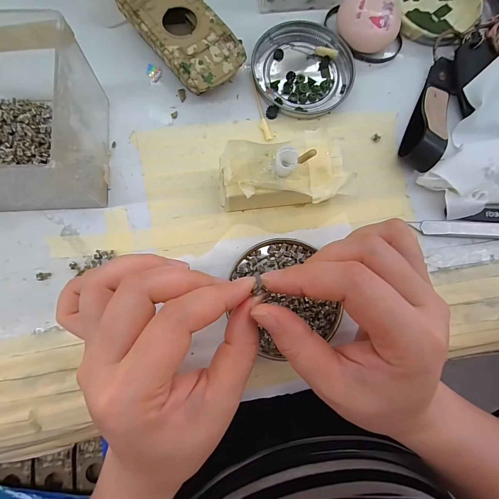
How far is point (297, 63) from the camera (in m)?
0.23
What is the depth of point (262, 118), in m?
0.23
